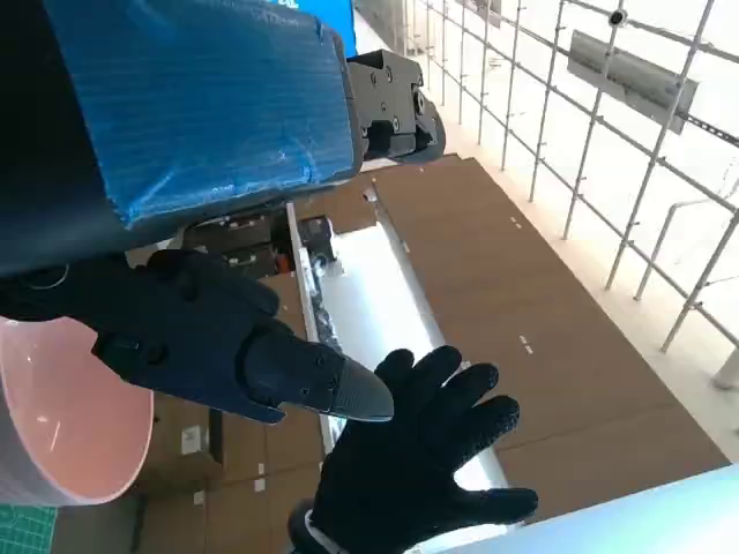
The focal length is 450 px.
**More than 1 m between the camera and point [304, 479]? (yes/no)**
Yes

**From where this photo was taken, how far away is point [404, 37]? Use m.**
In camera coordinates, point [404, 37] has a depth of 4.9 m.

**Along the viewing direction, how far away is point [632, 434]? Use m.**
The picture puts point [632, 434] at a depth of 2.0 m.

